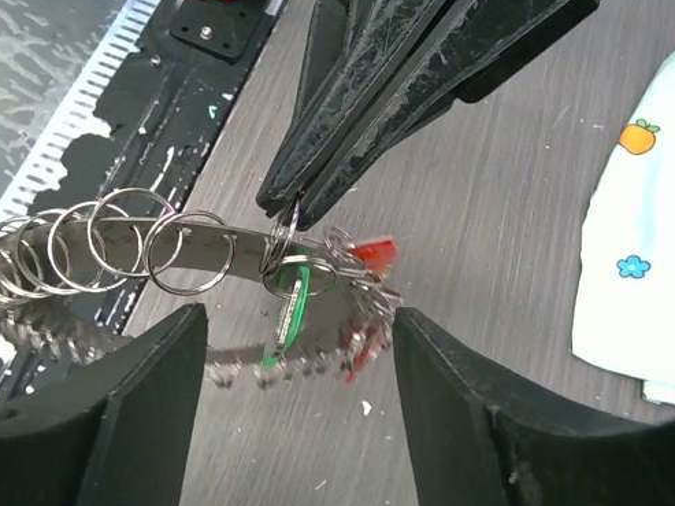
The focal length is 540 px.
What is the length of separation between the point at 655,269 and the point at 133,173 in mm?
462

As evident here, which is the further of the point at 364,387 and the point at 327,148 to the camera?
the point at 364,387

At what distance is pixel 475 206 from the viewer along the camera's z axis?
1.609 ft

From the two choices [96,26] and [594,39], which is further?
[594,39]

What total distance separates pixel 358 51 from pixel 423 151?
0.392 metres

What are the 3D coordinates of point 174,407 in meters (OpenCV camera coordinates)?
(-0.035, 0.033, 0.113)

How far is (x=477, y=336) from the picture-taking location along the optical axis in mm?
449

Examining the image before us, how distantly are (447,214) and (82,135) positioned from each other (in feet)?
1.039

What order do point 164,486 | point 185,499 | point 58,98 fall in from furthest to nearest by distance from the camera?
point 58,98, point 185,499, point 164,486

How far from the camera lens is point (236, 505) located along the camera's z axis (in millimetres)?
368

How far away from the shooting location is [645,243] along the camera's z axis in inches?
19.78

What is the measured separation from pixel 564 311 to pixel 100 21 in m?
0.484

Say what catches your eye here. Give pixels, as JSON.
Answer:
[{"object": "red-headed key", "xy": [375, 253]}, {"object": "keyring", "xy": [81, 255]}, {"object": "green-headed key", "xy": [290, 310]}]

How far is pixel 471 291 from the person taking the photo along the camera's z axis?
0.462 m

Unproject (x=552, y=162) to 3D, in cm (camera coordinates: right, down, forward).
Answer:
(20.5, -8.6, 52.6)

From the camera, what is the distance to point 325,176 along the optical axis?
125 mm

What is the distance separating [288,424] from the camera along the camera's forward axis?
394 mm

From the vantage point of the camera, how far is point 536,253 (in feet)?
1.600
